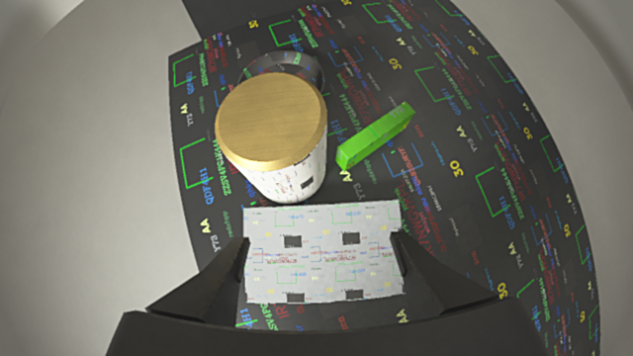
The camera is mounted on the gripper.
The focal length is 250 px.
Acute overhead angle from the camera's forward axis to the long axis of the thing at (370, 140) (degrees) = 59
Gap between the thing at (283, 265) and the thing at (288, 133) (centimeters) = 0.6
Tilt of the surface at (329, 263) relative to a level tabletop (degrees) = 0
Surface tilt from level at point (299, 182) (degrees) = 90
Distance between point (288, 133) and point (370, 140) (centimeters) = 10.1
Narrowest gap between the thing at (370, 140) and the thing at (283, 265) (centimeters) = 3.6
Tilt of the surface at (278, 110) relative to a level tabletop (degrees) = 0
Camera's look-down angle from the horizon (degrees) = 73
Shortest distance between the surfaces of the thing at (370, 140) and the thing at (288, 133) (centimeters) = 1.1
